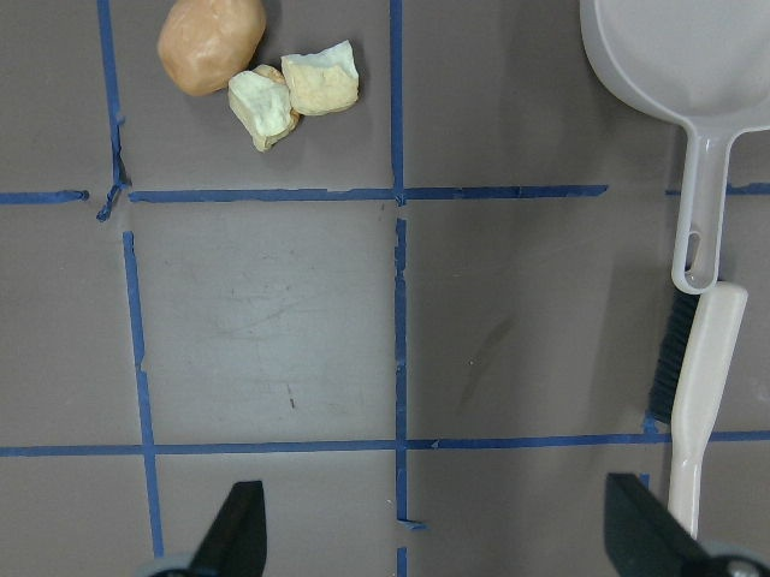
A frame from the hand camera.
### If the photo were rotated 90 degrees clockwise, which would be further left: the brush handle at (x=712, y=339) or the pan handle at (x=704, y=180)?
The brush handle.

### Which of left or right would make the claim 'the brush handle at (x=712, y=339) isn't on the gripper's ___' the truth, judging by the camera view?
Left.

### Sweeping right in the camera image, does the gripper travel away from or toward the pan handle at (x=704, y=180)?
Toward.

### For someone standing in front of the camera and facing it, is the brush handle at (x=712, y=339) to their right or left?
Left.

